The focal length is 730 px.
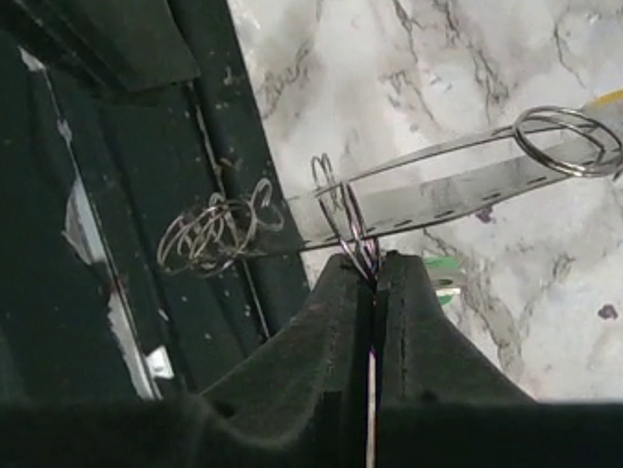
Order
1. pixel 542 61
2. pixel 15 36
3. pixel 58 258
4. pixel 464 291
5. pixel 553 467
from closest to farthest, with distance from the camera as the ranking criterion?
pixel 553 467, pixel 15 36, pixel 542 61, pixel 464 291, pixel 58 258

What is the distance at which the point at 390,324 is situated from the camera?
100 millimetres

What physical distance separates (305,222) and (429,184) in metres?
0.06

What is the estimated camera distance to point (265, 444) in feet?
0.14

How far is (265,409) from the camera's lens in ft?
0.24

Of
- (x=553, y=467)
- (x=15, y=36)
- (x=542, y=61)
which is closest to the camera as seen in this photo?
(x=553, y=467)

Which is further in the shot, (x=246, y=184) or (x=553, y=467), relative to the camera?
(x=246, y=184)

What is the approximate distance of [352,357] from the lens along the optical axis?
0.09 metres

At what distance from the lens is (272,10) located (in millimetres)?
342

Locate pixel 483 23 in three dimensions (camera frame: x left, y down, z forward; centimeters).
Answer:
(-8.1, -9.9, 32.8)

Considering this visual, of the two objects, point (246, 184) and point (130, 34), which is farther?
point (246, 184)

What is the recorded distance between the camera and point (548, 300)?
13.80 inches

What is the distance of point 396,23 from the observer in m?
0.33

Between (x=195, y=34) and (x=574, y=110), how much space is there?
7.30 inches

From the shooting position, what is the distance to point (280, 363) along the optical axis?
89 mm

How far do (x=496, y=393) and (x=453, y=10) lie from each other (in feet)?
0.93

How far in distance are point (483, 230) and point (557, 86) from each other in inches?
3.08

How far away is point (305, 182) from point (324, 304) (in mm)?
250

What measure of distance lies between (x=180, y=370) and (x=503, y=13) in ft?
0.78

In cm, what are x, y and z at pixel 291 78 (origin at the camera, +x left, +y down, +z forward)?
(0.9, -7.4, 34.7)

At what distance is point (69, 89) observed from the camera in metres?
0.36

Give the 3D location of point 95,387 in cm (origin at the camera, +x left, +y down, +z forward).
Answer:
(10.8, 7.7, 39.2)

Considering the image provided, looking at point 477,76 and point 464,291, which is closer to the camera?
point 477,76
